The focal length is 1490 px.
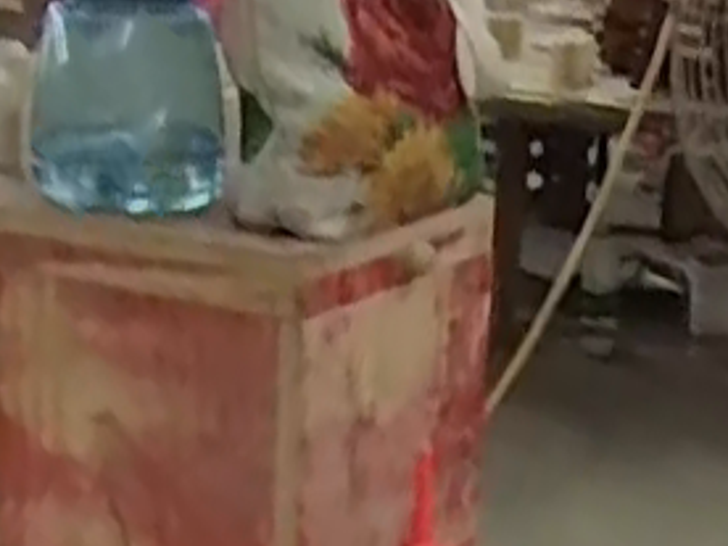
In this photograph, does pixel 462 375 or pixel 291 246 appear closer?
pixel 291 246

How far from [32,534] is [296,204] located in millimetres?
294

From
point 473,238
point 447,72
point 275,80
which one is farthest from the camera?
point 473,238

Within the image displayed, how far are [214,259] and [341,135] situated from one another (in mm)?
101

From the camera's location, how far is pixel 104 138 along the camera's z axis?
37.83 inches

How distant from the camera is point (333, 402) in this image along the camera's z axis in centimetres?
87.1

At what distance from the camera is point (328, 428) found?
0.868 m

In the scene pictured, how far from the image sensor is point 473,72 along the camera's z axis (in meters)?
0.935

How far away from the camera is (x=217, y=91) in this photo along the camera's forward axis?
0.950 meters

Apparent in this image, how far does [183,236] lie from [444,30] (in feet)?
0.664

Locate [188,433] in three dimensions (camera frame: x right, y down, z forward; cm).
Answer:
(-10.3, 9.5, 88.8)

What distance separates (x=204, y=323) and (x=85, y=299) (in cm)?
8.4

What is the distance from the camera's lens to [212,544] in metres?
0.896

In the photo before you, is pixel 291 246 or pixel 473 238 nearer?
pixel 291 246

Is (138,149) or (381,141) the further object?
(138,149)

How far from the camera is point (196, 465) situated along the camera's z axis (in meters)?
0.889

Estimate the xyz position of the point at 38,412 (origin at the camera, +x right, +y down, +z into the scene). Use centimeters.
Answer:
(-20.1, 8.7, 94.1)

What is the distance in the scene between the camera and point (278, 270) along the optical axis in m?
0.845

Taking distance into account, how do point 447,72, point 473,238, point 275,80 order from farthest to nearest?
point 473,238
point 447,72
point 275,80

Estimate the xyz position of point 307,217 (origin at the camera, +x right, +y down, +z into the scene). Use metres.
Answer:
(-0.032, -0.031, 0.851)

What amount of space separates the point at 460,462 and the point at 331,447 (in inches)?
8.50

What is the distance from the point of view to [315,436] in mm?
859

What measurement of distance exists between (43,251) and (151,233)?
0.080 m
